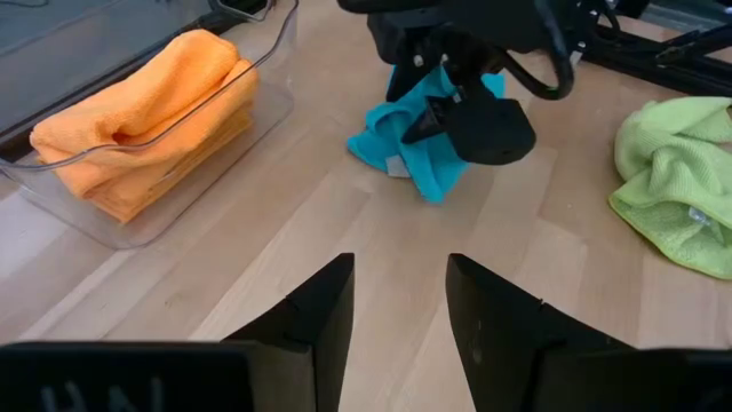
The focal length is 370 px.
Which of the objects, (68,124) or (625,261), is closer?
(68,124)

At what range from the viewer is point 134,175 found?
11.04 inches

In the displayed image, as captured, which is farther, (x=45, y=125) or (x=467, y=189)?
(x=467, y=189)

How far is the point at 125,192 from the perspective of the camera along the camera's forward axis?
0.282 metres

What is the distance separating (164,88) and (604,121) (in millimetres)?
446

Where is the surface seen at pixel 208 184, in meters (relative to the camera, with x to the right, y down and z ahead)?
(-0.142, -0.022, 0.327)

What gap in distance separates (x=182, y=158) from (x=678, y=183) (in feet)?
1.356

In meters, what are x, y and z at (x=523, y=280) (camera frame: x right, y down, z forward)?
(0.123, 0.056, 0.293)

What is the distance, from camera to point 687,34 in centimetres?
43.3

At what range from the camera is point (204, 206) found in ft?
1.031

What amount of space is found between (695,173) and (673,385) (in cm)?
37.1

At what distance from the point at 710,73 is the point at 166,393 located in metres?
0.631

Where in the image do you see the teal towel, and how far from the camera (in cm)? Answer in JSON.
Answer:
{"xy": [418, 161], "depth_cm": 33.3}

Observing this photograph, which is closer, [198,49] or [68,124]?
[68,124]

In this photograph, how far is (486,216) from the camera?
12.93 inches

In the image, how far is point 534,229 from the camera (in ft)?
1.063

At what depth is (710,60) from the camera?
0.450 meters

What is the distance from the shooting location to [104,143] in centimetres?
24.9

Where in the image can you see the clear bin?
(246, 85)
